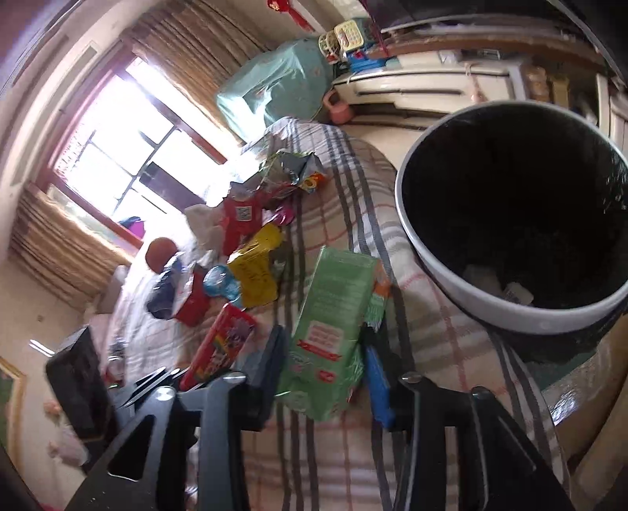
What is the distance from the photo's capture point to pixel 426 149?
0.163m

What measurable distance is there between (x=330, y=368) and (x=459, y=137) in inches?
8.06

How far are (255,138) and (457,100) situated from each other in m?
0.833

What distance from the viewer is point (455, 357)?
0.101 m

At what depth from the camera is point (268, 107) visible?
124.5cm

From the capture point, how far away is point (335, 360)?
0.326 ft

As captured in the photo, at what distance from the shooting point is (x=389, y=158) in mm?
1002

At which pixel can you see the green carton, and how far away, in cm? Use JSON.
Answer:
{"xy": [334, 326], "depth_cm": 10.2}

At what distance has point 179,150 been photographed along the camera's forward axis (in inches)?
102.44

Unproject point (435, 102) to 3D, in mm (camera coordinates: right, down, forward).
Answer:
(527, -752, 803)

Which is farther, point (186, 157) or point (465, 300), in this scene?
point (186, 157)

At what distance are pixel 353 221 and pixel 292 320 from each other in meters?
0.095

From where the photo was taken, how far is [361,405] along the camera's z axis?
120 millimetres

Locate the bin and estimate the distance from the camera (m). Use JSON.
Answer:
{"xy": [510, 315], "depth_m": 0.081}

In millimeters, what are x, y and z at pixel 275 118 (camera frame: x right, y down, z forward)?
(-274, -949, 1289)

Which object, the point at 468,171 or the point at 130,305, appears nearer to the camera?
the point at 468,171

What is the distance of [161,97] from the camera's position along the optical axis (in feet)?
4.784

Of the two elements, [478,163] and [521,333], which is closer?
[521,333]

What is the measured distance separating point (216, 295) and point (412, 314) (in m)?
0.226
